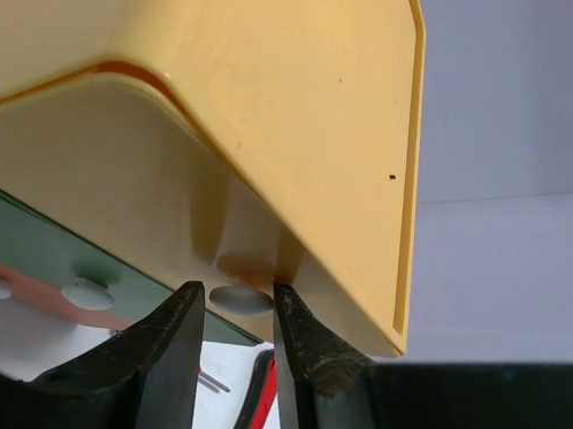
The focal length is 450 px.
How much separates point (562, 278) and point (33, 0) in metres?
0.84

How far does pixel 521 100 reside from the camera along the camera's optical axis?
2.106 ft

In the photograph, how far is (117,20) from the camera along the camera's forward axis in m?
0.08

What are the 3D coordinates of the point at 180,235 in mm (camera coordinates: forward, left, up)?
(125, 30, -6)

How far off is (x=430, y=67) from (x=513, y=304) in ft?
1.37

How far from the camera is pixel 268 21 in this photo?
0.371 feet

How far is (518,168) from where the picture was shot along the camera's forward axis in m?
0.77

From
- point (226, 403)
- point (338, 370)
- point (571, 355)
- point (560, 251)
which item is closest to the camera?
point (338, 370)

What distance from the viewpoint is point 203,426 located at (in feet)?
1.38

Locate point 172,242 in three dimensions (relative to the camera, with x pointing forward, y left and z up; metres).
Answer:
(0.130, 0.033, -0.008)

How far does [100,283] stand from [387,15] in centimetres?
18.0

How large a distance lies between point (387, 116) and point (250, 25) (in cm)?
12.0

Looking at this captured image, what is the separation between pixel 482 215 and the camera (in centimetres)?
85.2

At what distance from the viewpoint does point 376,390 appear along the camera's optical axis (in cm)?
3.4

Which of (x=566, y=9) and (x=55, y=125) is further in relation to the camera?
(x=566, y=9)

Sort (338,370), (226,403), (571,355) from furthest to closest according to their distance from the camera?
1. (571,355)
2. (226,403)
3. (338,370)

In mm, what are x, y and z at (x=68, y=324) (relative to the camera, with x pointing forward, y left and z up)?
(295, 150, -76)

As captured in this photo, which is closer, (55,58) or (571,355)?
(55,58)

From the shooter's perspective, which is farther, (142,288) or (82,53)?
(142,288)

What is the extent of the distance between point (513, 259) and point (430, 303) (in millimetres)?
156

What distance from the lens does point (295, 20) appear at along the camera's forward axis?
127 millimetres

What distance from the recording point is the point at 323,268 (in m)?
0.13

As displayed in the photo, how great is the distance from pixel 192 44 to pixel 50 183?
0.05 metres
